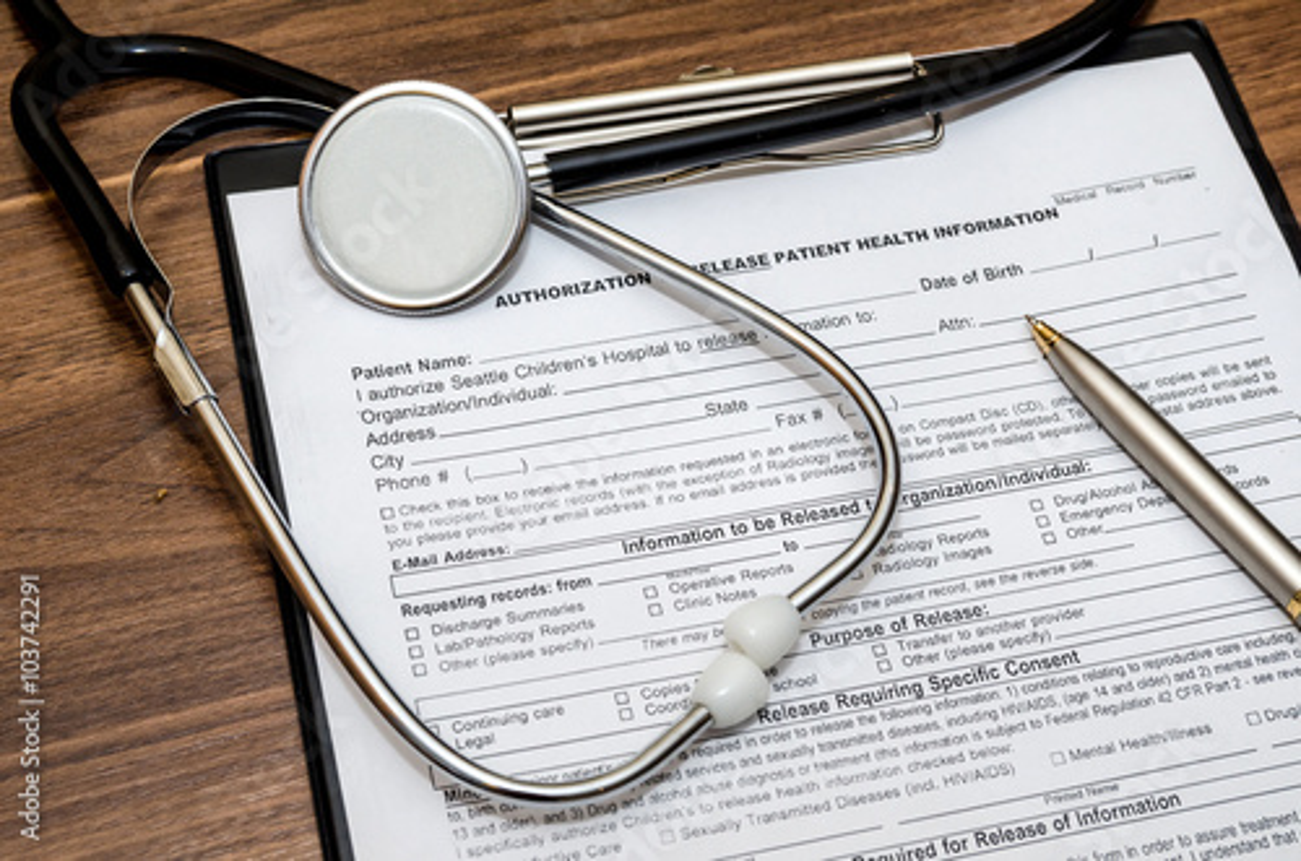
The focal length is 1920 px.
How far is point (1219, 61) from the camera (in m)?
0.434
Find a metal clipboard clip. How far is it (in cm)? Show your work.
Location: (716, 105)
Edges: (513, 131), (935, 115)
Size in the image = √((935 - 513)² + (131 - 115)²) = 422 px
True size ≈ 9.1 cm
Distance from the camera = focal length × true size / size in the image = 1920 × 9.1 / 422 = 41.4 cm
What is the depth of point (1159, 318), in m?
0.409
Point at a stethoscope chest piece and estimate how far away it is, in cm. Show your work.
Location: (415, 198)
Edges: (407, 81), (417, 313)
Size in the image = √((417 - 407)² + (313 - 81)²) = 232 px
True size ≈ 4.8 cm
Distance from the camera = focal length × true size / size in the image = 1920 × 4.8 / 232 = 39.7 cm
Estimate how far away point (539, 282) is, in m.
0.406
